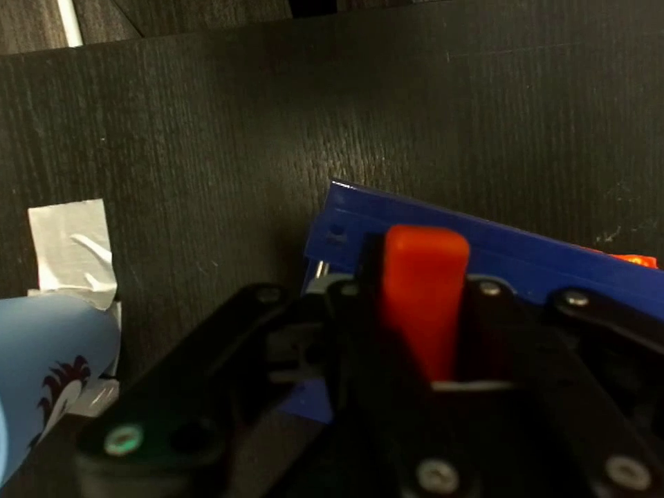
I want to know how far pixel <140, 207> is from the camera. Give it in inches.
13.0 in

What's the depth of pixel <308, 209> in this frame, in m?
0.324 m

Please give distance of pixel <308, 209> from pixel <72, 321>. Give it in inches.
6.0 in

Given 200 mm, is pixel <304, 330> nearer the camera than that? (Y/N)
Y

